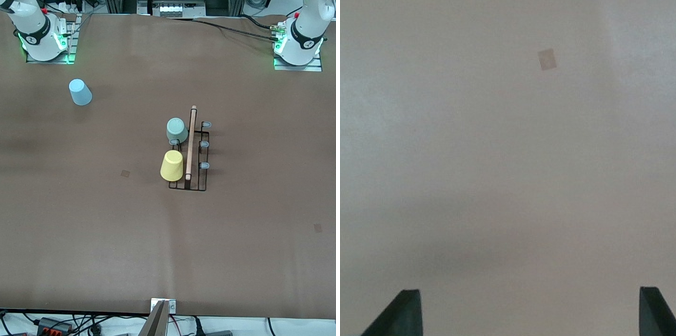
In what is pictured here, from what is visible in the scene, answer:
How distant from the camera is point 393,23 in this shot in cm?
58.5

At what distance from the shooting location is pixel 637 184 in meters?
0.562

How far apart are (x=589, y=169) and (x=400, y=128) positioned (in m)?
0.305

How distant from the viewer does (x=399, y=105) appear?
600 mm

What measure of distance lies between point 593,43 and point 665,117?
0.525 feet

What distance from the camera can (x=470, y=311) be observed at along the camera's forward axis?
0.625 m

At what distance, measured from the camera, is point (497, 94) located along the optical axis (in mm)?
576

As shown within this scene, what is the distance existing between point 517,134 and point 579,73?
0.441 ft

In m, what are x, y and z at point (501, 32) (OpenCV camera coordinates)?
(-0.010, -0.207, 0.563)

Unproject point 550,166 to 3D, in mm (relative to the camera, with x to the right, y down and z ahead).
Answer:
(67, -2, 578)

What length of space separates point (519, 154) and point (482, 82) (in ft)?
0.411

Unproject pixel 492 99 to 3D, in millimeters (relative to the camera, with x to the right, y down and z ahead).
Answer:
(-22, -107, 578)

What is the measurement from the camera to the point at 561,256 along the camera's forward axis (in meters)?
0.593

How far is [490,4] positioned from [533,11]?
0.066 metres

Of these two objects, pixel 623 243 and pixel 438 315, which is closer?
pixel 623 243

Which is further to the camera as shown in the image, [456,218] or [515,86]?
[456,218]

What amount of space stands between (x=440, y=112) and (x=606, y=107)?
0.848 feet

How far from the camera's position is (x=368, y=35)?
0.592m

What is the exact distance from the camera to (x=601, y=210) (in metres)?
0.575

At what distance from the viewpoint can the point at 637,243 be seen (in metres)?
0.573
